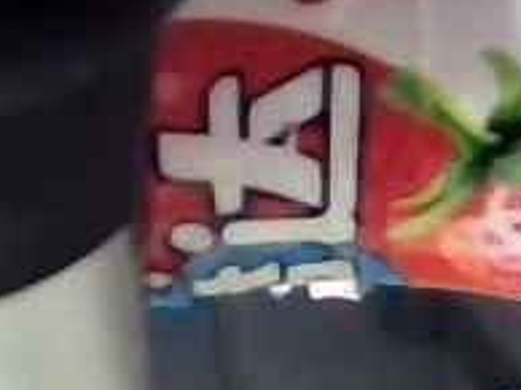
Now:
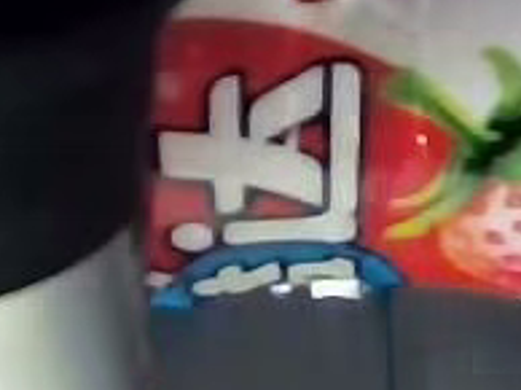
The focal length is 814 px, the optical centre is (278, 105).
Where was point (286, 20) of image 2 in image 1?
moved
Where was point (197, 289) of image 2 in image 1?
on the gripper
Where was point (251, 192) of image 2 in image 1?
moved
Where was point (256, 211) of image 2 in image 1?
moved
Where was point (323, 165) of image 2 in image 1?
moved
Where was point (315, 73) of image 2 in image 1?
moved
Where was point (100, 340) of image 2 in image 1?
on the gripper
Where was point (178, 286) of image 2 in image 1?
on the gripper
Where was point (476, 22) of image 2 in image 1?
moved
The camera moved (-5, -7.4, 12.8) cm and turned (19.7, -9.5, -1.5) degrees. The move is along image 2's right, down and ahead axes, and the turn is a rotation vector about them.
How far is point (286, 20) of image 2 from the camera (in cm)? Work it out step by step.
In image 1: it moved, so can't triangulate
Depth ≈ 8.3 cm
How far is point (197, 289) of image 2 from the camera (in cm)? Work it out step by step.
In image 1: it moves with the camera, so can't triangulate
Depth ≈ 9.3 cm
